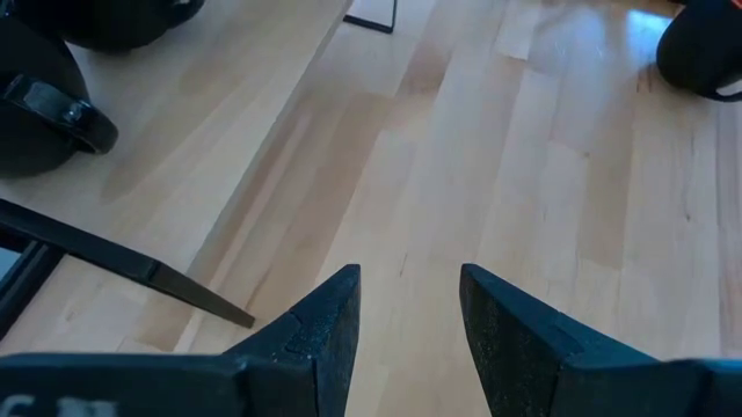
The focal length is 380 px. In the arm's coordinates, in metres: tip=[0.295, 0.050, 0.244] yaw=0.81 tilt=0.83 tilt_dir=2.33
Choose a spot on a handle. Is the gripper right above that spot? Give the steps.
Handle: at (35, 96)
Going straight down, the gripper lands at: (374, 365)
Gap right in the image ≈ -0.176 m
Gap up in the image ≈ 0.103 m
Image right, in the arm's axes = (cos(yaw), sin(yaw)) = (cos(0.81), sin(0.81)) = (0.689, 0.724)
Image up, in the arm's axes = (-sin(yaw), cos(yaw)) = (-0.724, 0.689)
Move = gap right × image right + gap up × image up = -0.176 × (0.689, 0.724) + 0.103 × (-0.724, 0.689) = (-0.196, -0.056) m
Goal = tip + move = (0.295, 0.050) + (-0.196, -0.056) = (0.099, -0.006) m
Length of the move = √((-0.196)² + (-0.056)²) = 0.204 m
Lined up (within 0.02 m)? 0.204 ≥ 0.02, so no
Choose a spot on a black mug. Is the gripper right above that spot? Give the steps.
Black mug: at (104, 24)
Going straight down, the gripper lands at: (374, 365)
Gap right in the image ≈ -0.180 m
Gap up in the image ≈ 0.185 m
Image right, in the arm's axes = (cos(yaw), sin(yaw)) = (cos(0.81), sin(0.81)) = (0.689, 0.724)
Image up, in the arm's axes = (-sin(yaw), cos(yaw)) = (-0.724, 0.689)
Move = gap right × image right + gap up × image up = -0.180 × (0.689, 0.724) + 0.185 × (-0.724, 0.689) = (-0.258, -0.003) m
Goal = tip + move = (0.295, 0.050) + (-0.258, -0.003) = (0.037, 0.047) m
Length of the move = √((-0.258)² + (-0.003)²) = 0.258 m
Lined up (within 0.02 m)? 0.258 ≥ 0.02, so no
